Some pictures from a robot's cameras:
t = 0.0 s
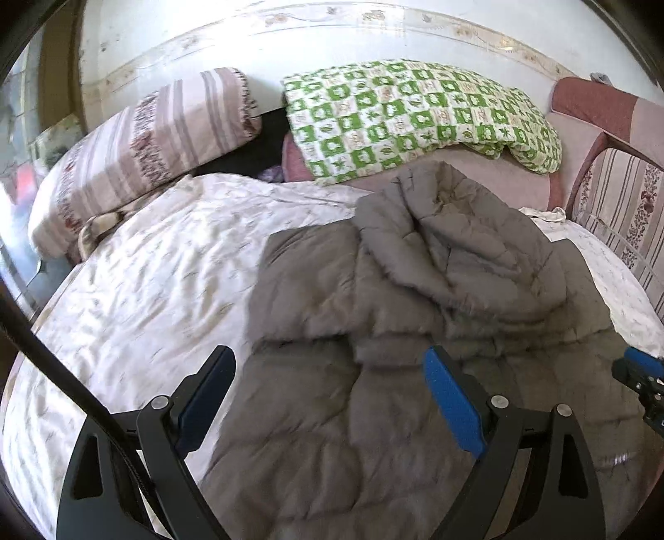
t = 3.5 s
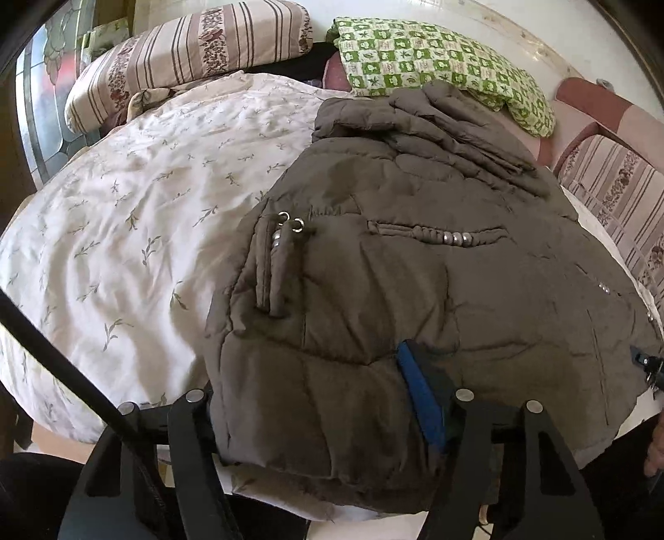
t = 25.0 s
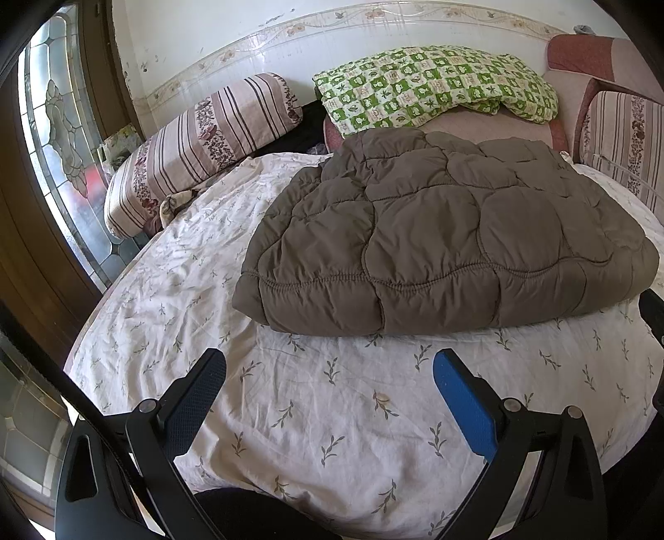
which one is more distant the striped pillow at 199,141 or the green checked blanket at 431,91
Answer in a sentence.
The striped pillow is further away.
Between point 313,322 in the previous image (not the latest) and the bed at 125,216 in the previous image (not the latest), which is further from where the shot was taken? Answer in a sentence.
The bed at 125,216 in the previous image (not the latest) lies farther out.
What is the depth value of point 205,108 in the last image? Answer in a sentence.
The camera is 63.9 centimetres from point 205,108 in the last image.
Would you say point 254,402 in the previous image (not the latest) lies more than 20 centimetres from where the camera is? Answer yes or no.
no
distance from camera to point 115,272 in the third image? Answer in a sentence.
It's 76.6 centimetres away.
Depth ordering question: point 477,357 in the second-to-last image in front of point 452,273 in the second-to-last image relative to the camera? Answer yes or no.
yes
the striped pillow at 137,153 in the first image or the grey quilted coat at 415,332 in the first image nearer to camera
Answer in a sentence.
The grey quilted coat is in front.
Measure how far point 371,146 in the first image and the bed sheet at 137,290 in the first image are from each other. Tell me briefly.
Roughly 48.5 centimetres in a straight line.
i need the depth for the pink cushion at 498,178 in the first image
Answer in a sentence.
It's 49.8 centimetres away.
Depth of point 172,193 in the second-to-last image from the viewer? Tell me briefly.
Somewhere near 18.6 centimetres.
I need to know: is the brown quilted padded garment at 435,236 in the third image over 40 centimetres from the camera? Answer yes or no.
no
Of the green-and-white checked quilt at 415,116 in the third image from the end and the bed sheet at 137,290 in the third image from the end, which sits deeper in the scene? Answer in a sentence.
It would be the green-and-white checked quilt.
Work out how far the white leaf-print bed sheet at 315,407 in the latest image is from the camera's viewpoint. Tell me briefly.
Somewhere near 18.5 centimetres.
